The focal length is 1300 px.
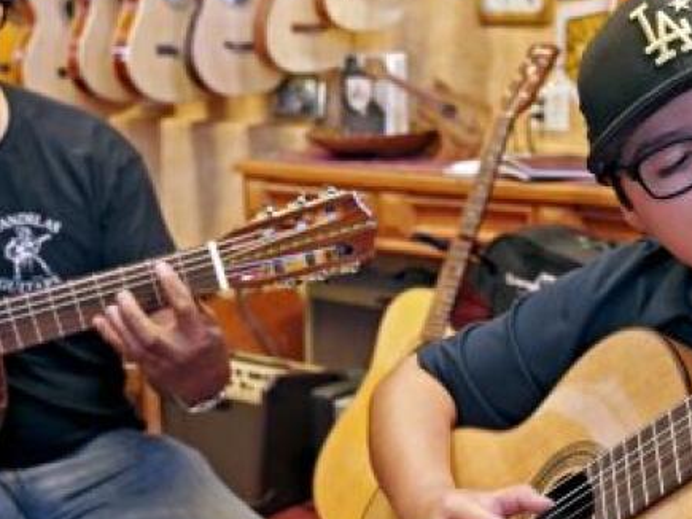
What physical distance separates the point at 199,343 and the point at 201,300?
8cm

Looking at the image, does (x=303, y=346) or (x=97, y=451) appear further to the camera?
(x=303, y=346)

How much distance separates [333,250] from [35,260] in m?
0.53

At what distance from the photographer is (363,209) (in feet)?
5.83

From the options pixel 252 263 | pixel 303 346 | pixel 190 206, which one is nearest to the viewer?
pixel 252 263

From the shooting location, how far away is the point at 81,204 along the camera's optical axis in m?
2.11

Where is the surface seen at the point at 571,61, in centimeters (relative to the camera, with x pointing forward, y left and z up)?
(336, -59, 51)

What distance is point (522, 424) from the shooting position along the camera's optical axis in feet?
4.68

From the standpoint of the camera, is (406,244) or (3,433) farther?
(406,244)

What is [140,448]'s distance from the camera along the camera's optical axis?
2096 mm

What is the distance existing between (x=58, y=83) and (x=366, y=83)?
4.03 ft

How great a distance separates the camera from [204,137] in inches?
179

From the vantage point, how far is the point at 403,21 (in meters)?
3.94

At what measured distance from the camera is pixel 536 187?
117 inches

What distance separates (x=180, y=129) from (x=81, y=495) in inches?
107

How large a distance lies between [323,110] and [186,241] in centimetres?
98

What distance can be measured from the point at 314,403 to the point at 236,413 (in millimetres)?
210

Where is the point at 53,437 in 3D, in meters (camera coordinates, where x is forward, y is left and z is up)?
(2.08, 0.45, -0.28)

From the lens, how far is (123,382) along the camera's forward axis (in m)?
2.18

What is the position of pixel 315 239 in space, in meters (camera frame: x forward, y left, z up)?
(1.78, 0.04, 0.03)

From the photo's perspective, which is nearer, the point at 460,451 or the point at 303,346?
the point at 460,451

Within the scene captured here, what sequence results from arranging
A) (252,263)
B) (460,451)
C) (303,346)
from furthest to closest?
(303,346) > (252,263) > (460,451)

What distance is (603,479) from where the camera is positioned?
47.4 inches
